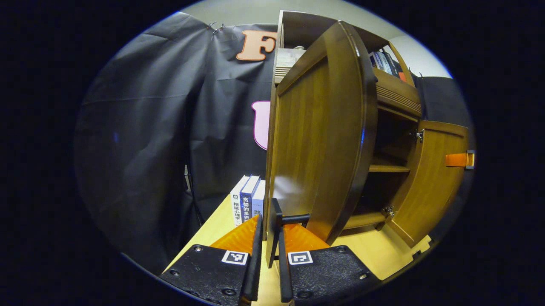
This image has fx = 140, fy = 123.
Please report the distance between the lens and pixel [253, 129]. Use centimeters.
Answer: About 66.6 centimeters
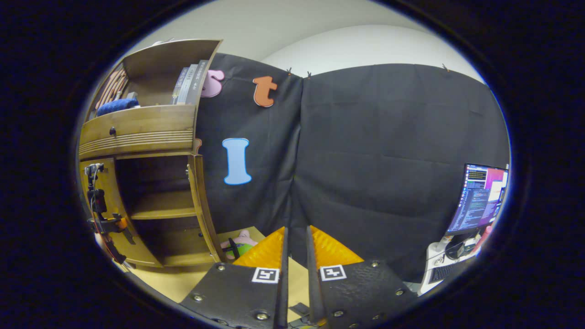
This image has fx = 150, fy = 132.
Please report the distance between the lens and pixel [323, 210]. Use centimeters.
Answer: About 91.5 centimeters
